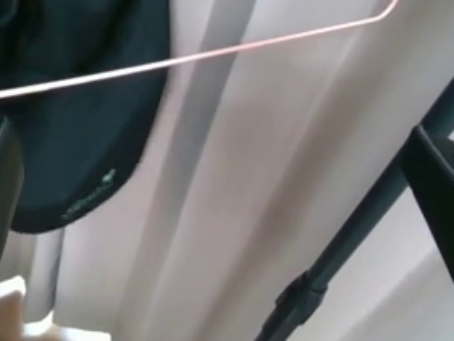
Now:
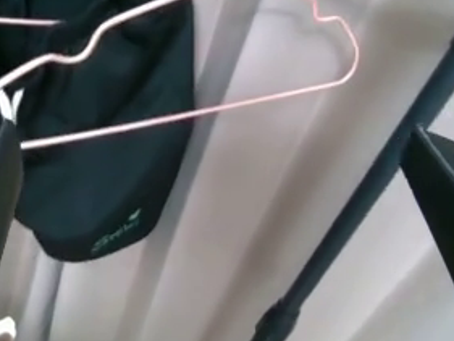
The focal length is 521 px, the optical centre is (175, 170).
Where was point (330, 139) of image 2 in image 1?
[362, 87]
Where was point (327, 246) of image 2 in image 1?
[363, 217]
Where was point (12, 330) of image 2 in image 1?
[22, 288]
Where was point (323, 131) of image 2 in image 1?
[354, 78]
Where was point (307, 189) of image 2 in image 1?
[333, 145]
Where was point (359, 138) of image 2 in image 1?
[397, 85]
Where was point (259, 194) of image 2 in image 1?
[278, 150]
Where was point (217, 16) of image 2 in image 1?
out of view
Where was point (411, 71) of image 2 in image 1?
out of view
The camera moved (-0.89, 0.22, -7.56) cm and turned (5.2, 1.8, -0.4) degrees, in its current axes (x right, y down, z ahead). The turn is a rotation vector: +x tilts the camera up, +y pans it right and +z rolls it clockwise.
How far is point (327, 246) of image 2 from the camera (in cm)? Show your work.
Match in image 1: (363, 217)
Lens distortion: small
Corrected for the turn = (363, 217) rotated by (-5.2, -1.8, 0.4) degrees = (346, 266)
Disparity in y = 266 - 246 = 20 px
Pixels from centre = 266 - 170 = 96 px
Depth = (focal length · move down - pixels from centre · move ahead) / disparity = (521 · 0.22 - 96 · (-7.56)) / 20 = (114.62 - (-725.76)) / 20 = 840.38 / 20 = 42.0 cm
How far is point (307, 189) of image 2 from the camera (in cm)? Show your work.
Match in image 1: (333, 145)
Lens distortion: small
Corrected for the turn = (333, 145) rotated by (-5.2, -1.8, 0.4) degrees = (315, 193)
Disparity in x = 315 - 307 = 8 px, too small to triangulate
Depth ≈ 67.5 cm
